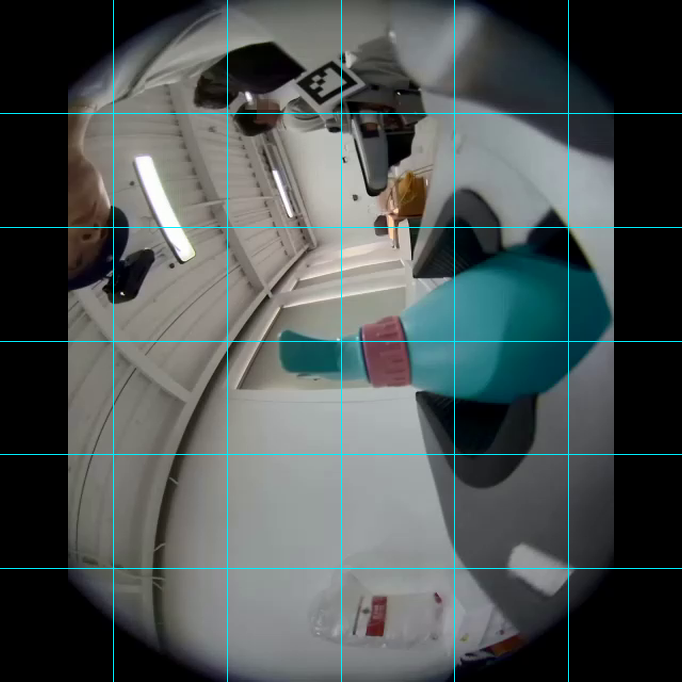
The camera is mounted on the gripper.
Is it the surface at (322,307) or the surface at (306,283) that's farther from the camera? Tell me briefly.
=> That's the surface at (306,283).
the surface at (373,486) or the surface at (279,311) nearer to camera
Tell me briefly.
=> The surface at (373,486) sits closer.
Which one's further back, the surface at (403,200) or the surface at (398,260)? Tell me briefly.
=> The more distant is the surface at (398,260).
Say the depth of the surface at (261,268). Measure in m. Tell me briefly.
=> 2.44 metres from the camera.
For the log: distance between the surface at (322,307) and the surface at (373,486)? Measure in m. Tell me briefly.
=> Looks like 1.88 metres.
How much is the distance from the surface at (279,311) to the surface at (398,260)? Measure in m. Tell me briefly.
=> My estimate is 2.14 metres.
